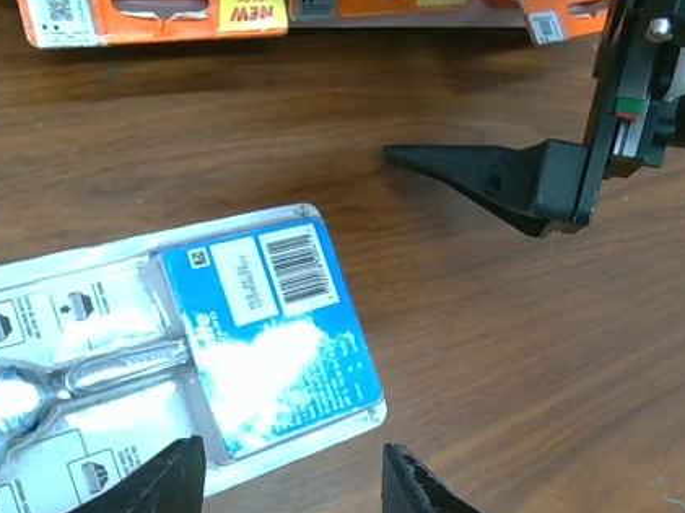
If the robot picked up the white-and-blue blister razor pack @ (17, 386) and carried it over to the orange pack @ (104, 0), would it move up or down in the image?
Answer: Up.
Left or right: which lateral move takes the gripper toward the white-and-blue blister razor pack @ (17, 386)?
Answer: Left.
gripper needs to line up with the orange pack @ (104, 0) — move left or right?
Answer: Left.
